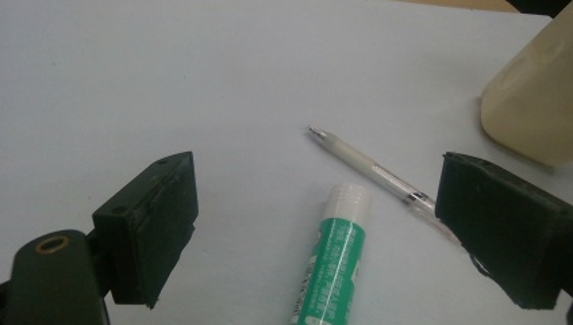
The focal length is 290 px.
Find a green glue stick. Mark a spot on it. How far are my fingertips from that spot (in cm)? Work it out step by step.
Where the fingertips would meet: pixel (313, 179), depth ≈ 11.2 cm
Green glue stick: pixel (327, 291), depth ≈ 13.1 cm
Ahead = object depth − fingertip depth = 13.1 − 11.2 = 1.9 cm
Right of the fingertips ≈ 0.8 cm
Down from the fingertips ≈ 5.2 cm
Distance = √(ahead² + right² + down²) = √(1.9² + 0.8² + 5.2²) = 5.6 cm
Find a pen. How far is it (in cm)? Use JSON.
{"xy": [418, 201], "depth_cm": 19.6}
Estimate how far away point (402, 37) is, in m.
0.34
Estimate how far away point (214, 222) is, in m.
0.16
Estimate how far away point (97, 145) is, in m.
0.17
